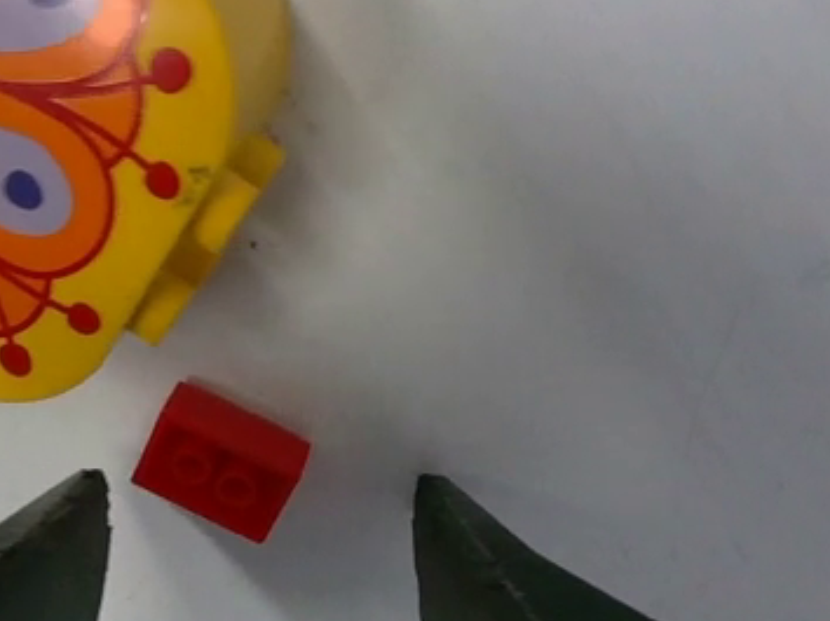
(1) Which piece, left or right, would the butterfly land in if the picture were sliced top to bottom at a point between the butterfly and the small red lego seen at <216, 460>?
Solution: left
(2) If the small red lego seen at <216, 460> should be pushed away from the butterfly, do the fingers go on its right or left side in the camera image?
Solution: left
